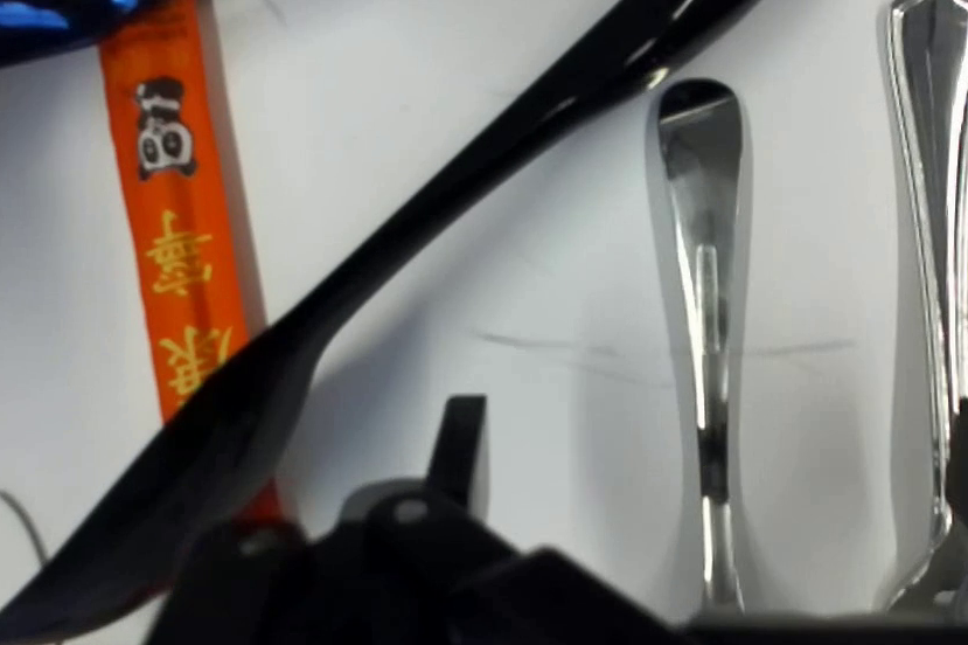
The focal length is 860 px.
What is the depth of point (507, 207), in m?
0.20
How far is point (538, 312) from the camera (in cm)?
19.7
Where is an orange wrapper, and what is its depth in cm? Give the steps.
Pixel: (175, 198)
Endpoints: (128, 214), (225, 199)
Size in the image = √((225 − 128)² + (214 − 199)²) = 98 px
Actual size ≈ 2.3 cm
Depth = focal length × actual size ÷ size in the image = 860 × 2.3 ÷ 98 = 20.2 cm
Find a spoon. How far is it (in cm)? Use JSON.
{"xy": [717, 235], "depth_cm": 19.4}
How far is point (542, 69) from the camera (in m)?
0.20
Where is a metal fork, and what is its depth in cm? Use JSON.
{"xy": [935, 117], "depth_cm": 19.0}
